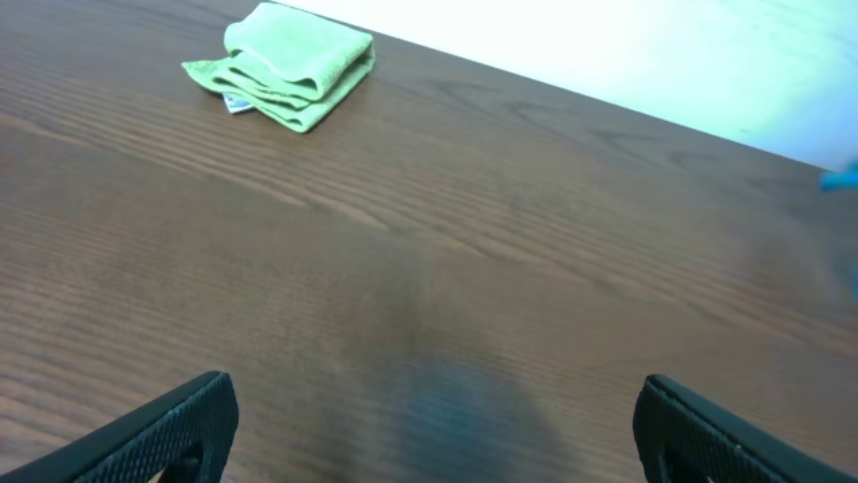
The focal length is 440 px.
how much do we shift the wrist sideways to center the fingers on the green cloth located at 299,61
0.12 metres to the left
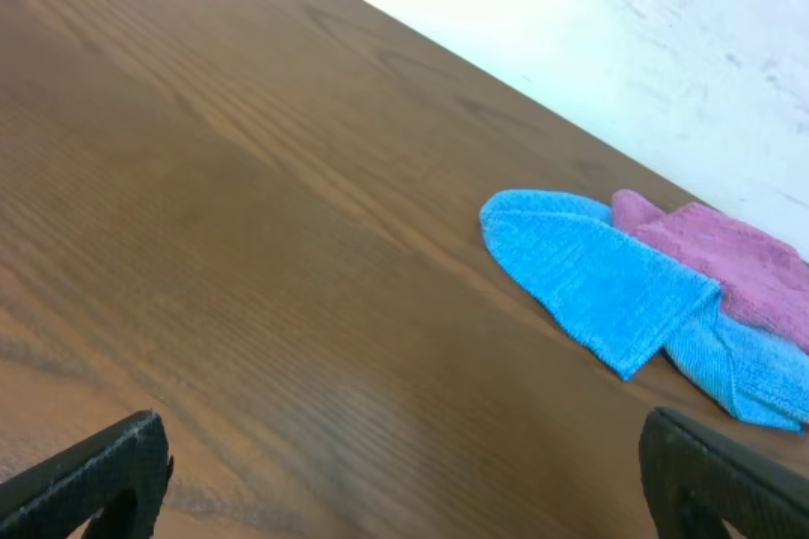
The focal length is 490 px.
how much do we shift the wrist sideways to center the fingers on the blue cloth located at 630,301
0.16 metres to the right
